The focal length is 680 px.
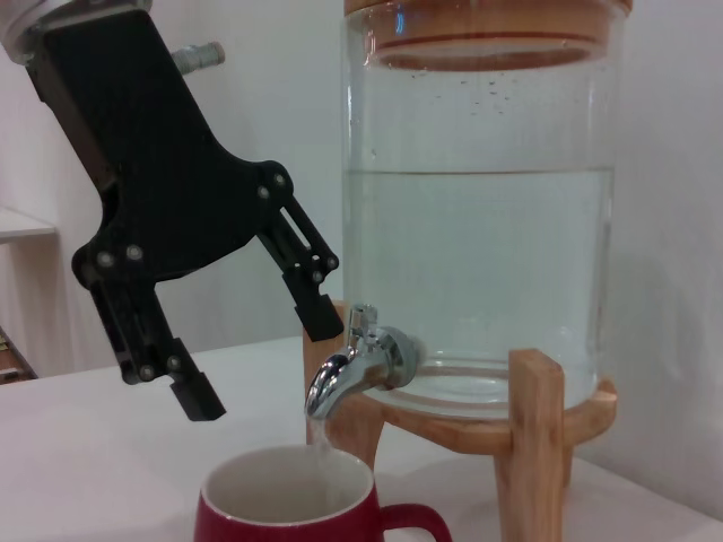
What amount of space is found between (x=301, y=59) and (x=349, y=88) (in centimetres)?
50.9

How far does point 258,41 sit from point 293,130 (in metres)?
0.146

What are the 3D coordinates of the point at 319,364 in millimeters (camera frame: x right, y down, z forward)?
(-34, 60, 458)

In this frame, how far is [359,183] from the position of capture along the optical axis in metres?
0.380

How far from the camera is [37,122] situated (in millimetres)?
1858

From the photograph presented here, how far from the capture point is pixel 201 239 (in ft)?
0.890

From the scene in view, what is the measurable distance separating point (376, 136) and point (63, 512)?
355 mm

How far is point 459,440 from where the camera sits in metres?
0.361

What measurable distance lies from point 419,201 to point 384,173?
0.084 ft

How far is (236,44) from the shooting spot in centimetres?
99.0

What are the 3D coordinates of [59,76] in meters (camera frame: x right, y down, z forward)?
(-0.111, -0.071, 0.247)

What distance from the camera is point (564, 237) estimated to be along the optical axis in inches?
13.85

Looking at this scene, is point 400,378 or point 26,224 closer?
point 400,378

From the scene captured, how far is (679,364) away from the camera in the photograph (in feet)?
1.619

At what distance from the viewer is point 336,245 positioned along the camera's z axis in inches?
33.12

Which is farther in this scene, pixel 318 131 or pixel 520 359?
pixel 318 131

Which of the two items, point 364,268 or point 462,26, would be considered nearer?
point 462,26
